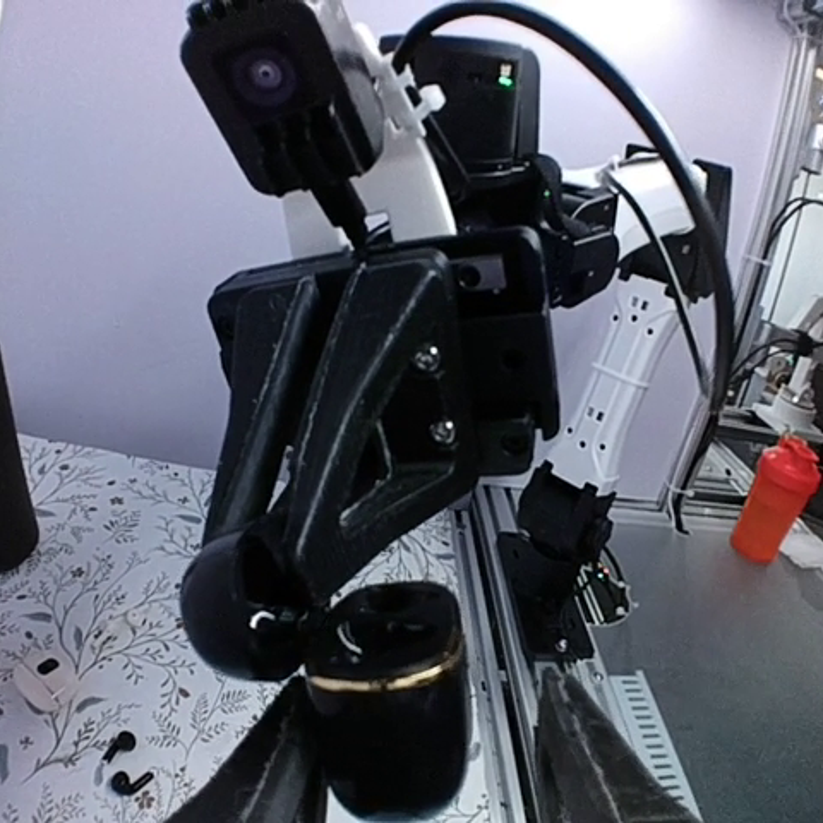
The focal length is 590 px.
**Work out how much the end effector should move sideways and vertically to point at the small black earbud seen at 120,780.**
left: 20.8 centimetres / down: 26.8 centimetres

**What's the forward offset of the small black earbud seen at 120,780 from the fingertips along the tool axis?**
~9.7 centimetres

